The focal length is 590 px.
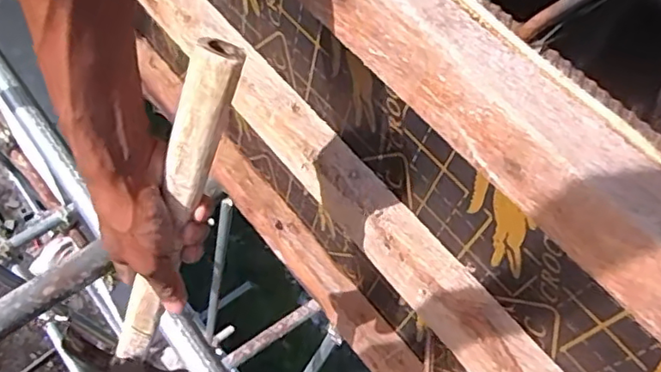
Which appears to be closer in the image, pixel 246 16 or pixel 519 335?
pixel 519 335

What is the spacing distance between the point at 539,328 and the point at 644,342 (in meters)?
0.087

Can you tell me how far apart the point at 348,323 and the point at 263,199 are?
7.59 inches

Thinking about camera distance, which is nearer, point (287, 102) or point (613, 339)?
point (613, 339)

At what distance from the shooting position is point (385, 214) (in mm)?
544

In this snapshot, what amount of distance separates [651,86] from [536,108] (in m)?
0.321

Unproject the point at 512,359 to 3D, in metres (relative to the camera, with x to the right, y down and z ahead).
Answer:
(0.144, 0.141, 0.485)

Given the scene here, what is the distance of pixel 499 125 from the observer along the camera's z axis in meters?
0.369

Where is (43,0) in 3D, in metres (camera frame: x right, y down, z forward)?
(-0.156, -0.100, 0.312)

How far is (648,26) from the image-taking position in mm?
593

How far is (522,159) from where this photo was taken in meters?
0.366

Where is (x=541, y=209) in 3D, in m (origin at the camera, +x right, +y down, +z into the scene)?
(0.122, 0.016, 0.373)

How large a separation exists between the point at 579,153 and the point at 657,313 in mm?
96

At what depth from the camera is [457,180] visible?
1.598ft

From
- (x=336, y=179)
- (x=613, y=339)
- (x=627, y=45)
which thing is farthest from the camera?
(x=627, y=45)

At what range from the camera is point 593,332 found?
447 mm

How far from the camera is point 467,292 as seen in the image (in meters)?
0.512

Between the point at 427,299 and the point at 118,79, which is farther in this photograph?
the point at 427,299

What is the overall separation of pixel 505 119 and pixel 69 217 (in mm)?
2026

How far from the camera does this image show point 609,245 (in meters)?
0.345

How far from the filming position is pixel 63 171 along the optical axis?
2.900 ft

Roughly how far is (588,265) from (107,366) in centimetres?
40.6

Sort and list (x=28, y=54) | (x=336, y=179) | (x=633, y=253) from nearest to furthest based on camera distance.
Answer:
(x=633, y=253), (x=336, y=179), (x=28, y=54)
